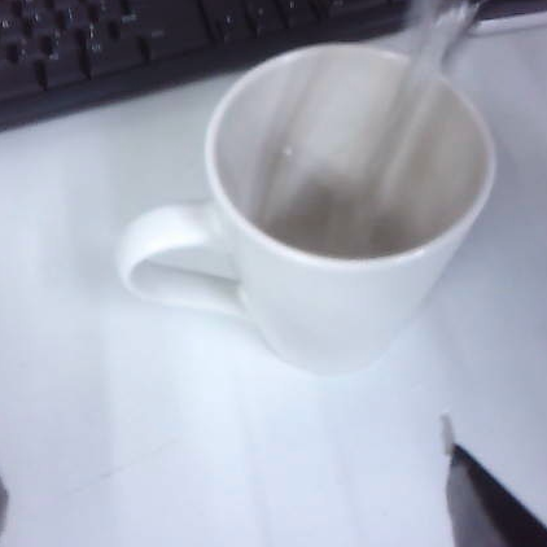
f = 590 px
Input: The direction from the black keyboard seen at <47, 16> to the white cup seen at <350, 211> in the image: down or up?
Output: down
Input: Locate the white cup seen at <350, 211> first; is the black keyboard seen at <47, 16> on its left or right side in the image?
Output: left
